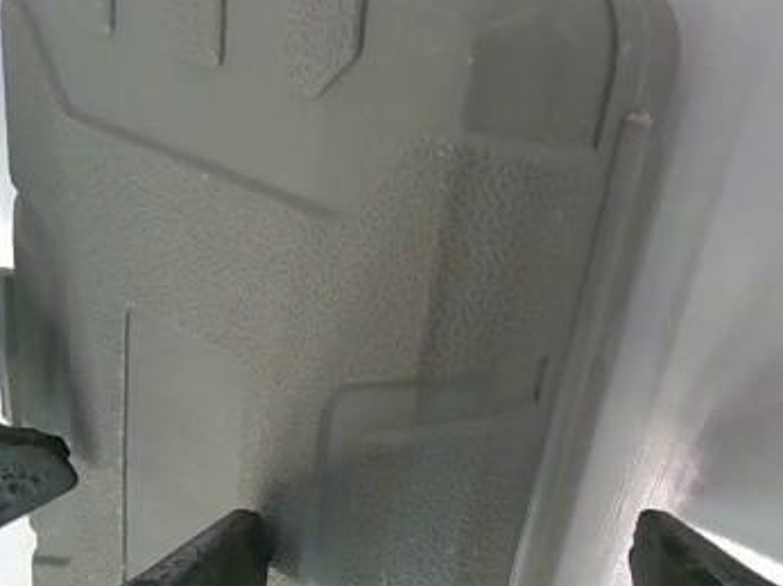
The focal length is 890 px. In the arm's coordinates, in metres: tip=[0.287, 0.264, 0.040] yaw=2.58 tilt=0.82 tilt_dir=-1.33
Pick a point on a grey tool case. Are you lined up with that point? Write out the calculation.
Grey tool case: pixel (331, 145)
Spot straight below the gripper: (446, 527)
Error right in the picture ≈ -0.007 m
Error up in the picture ≈ 0.062 m
Picture right, in the arm's axes = (cos(yaw), sin(yaw)) = (cos(2.58), sin(2.58)) = (-0.846, 0.533)
Picture up, in the arm's axes = (-sin(yaw), cos(yaw)) = (-0.533, -0.846)
Move = error right × picture right + error up × picture up = -0.007 × (-0.846, 0.533) + 0.062 × (-0.533, -0.846) = (-0.027, -0.056) m
Target = tip + move = (0.287, 0.264) + (-0.027, -0.056) = (0.260, 0.208) m
Length of the move = √((-0.027)² + (-0.056)²) = 0.062 m
Lined up (within 0.02 m)? 0.062 ≥ 0.02, so no
